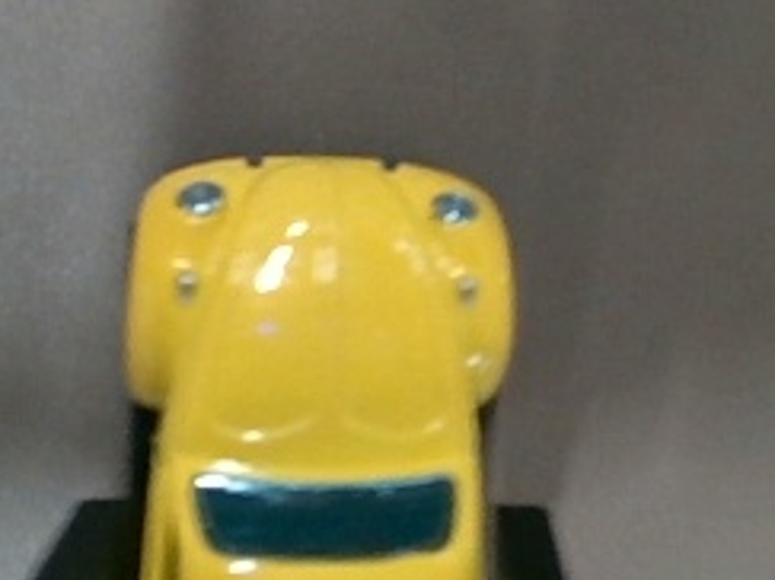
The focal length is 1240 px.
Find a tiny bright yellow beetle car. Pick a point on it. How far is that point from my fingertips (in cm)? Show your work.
Where the fingertips would meet: pixel (322, 571), depth ~ 16.4 cm
Tiny bright yellow beetle car: pixel (320, 307), depth ~ 13.9 cm
Ahead = object depth - fingertip depth = 13.9 - 16.4 = -2.5 cm
Right of the fingertips ~ 0.2 cm
Down from the fingertips ~ -3.9 cm
Distance = sqrt(ahead**2 + right**2 + down**2) = sqrt((-2.5)**2 + 0.2**2 + (-3.9)**2) = 4.6 cm
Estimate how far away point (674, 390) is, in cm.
17.5
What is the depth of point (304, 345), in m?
0.138
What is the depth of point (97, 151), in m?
0.161
